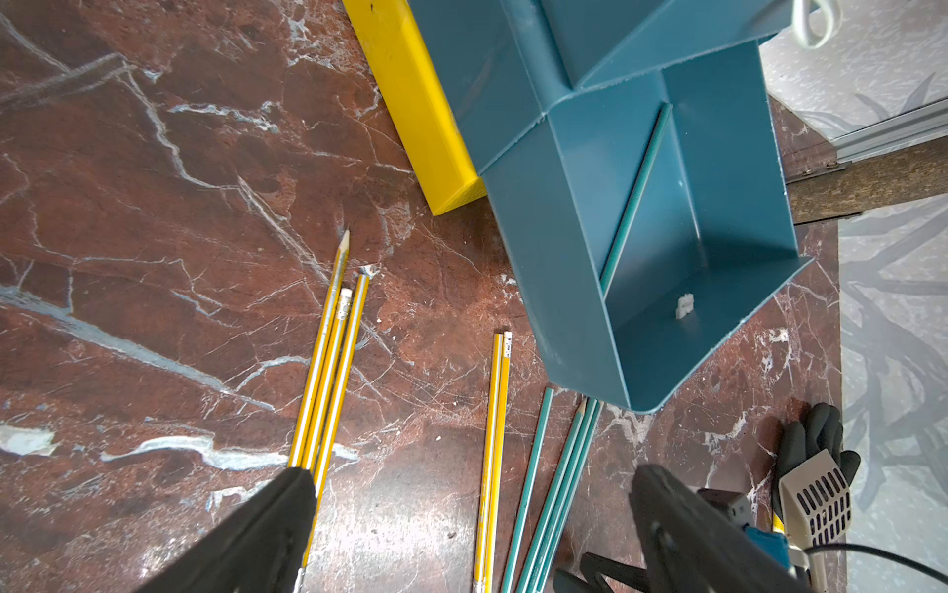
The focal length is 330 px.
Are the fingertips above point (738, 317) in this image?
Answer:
no
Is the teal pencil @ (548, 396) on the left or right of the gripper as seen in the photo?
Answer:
right
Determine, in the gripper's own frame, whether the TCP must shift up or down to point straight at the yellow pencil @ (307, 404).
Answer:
down
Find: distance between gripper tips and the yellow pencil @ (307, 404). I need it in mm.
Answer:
151
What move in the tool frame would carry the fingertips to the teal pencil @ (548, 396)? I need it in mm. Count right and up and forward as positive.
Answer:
(65, -112, 154)
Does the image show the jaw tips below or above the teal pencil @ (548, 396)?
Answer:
below
